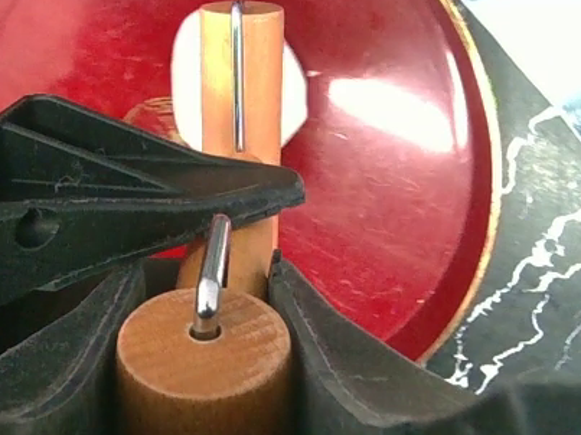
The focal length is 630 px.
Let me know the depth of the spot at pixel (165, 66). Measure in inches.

11.5

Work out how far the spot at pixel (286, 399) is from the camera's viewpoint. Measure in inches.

3.7

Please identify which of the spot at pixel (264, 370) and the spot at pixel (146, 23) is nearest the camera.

spot at pixel (264, 370)

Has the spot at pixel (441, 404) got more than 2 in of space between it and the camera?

yes

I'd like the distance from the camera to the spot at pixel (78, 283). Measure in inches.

5.6

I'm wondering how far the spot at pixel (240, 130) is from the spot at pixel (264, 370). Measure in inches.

3.5

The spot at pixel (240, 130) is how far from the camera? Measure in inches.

6.6

